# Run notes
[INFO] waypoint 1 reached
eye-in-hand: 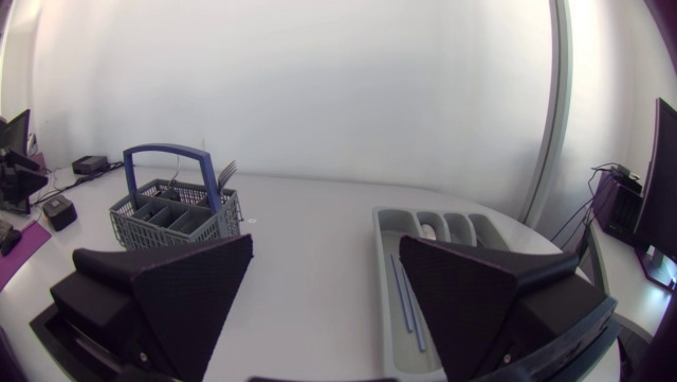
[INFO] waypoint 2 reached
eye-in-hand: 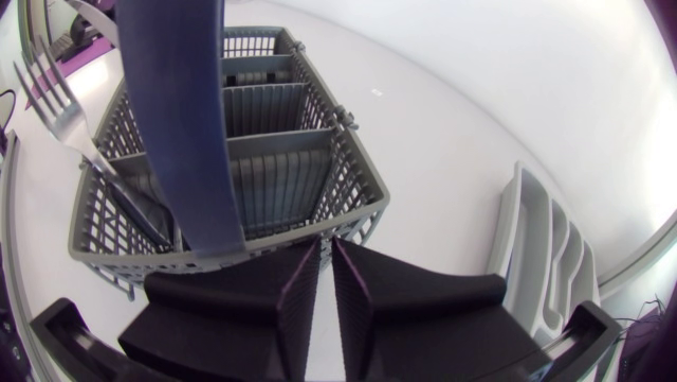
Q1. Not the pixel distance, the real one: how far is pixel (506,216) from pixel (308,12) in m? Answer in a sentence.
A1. distance from pixel (506,216) to pixel (308,12) is roughly 0.797 meters

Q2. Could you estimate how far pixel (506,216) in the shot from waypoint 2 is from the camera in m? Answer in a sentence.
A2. The depth of pixel (506,216) in the shot from waypoint 2 is 0.249 meters.

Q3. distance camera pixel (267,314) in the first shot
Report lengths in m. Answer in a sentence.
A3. From the lens, pixel (267,314) in the first shot is about 0.299 meters away.

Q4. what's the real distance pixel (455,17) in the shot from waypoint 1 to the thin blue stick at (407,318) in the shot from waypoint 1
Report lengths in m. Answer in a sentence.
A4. Measured point to point, pixel (455,17) in the shot from waypoint 1 and the thin blue stick at (407,318) in the shot from waypoint 1 are 0.804 meters apart.

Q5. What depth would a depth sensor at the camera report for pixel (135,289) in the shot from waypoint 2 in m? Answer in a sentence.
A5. The distance between the camera and pixel (135,289) in the shot from waypoint 2 comes out to 0.138 meters.

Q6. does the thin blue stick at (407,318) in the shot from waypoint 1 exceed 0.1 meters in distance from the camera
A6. yes

